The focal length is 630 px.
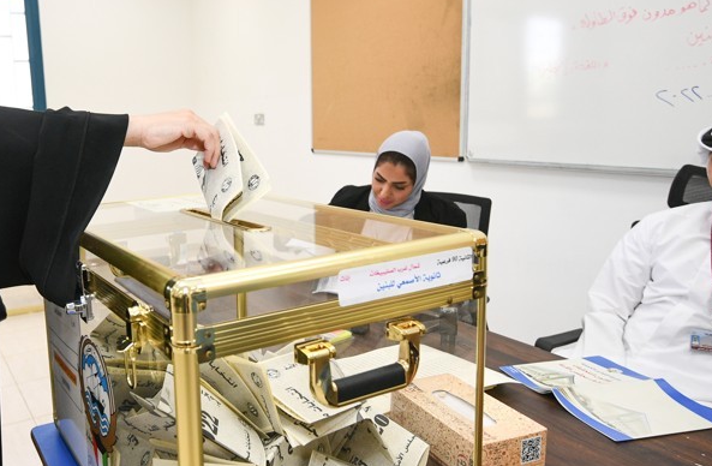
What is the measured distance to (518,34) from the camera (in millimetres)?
2766

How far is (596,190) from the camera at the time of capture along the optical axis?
8.62 ft

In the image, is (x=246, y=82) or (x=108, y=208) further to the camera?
(x=246, y=82)

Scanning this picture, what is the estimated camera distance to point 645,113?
2409 millimetres

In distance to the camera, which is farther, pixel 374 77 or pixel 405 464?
pixel 374 77

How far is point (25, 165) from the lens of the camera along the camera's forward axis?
2.40 feet

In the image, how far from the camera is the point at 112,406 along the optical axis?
78cm

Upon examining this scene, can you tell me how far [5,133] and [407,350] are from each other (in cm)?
55

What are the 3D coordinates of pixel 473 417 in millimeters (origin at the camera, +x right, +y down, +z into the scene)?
(153, 246, 873)

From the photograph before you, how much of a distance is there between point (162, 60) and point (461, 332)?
16.7ft

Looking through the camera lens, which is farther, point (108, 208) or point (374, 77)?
point (374, 77)

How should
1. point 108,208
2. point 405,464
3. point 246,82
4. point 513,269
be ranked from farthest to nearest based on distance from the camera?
point 246,82 > point 513,269 > point 108,208 > point 405,464

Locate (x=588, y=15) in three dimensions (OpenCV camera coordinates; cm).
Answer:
(88, -84, 252)

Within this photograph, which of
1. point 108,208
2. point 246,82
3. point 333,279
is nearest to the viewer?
point 333,279

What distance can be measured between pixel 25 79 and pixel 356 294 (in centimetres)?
505

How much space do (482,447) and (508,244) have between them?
7.18ft

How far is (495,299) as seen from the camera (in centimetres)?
314

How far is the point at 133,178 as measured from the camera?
17.2ft

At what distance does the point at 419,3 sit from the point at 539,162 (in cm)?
105

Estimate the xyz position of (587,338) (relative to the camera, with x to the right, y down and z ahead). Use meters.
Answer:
(0.71, 0.32, 2.07)

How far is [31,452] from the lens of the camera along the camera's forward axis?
244cm

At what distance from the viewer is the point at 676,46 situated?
2.30m

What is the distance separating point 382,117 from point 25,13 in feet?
10.3
